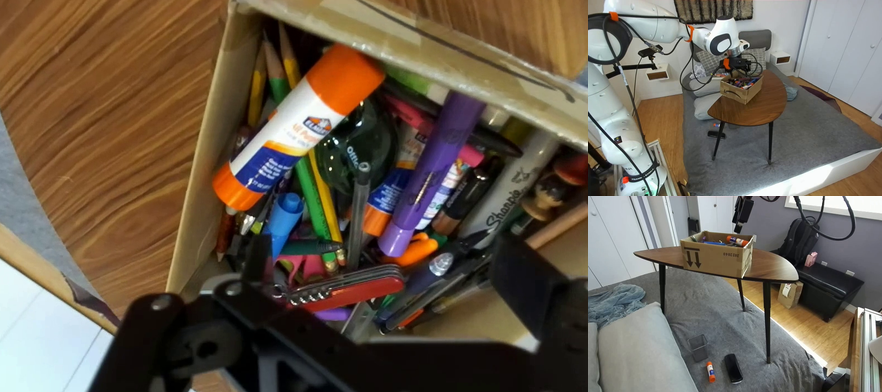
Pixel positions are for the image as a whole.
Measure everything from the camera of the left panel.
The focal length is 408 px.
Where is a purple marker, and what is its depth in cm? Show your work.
Position in the image: (429, 172)
Opposite edges: (414, 169), (441, 182)
Apparent span = sqrt((441 - 414)^2 + (182 - 169)^2) = 30 px
Actual span: about 1.6 cm
Depth = focal length * actual span / apparent span = 408 * 1.6 / 30 = 21.8 cm
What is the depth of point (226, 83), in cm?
17.4
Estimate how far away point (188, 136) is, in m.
0.316
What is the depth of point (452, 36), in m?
0.216
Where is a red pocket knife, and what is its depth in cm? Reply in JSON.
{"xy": [349, 289], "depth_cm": 27.1}
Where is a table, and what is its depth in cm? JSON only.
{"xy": [97, 127], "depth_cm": 32.6}
